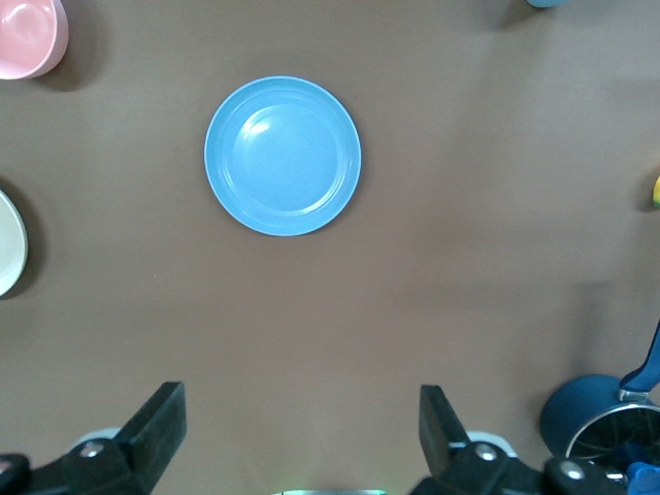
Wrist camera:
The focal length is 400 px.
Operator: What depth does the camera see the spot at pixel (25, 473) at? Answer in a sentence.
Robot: In this image, the depth of the spot at pixel (25, 473) is roughly 0.102 m.
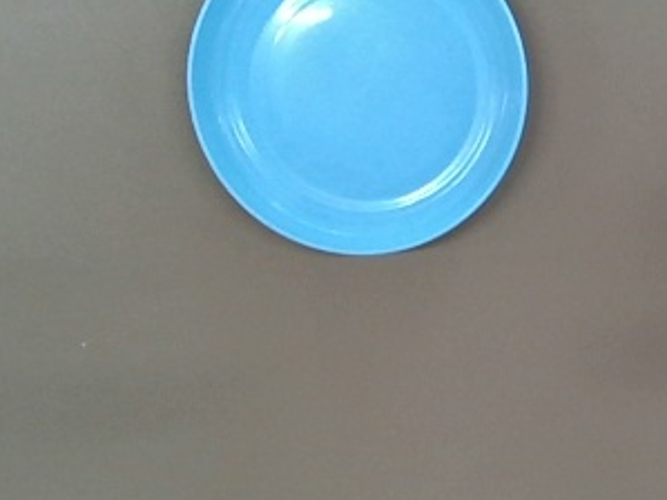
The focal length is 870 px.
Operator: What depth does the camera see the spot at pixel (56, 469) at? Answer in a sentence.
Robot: In this image, the depth of the spot at pixel (56, 469) is roughly 0.627 m.
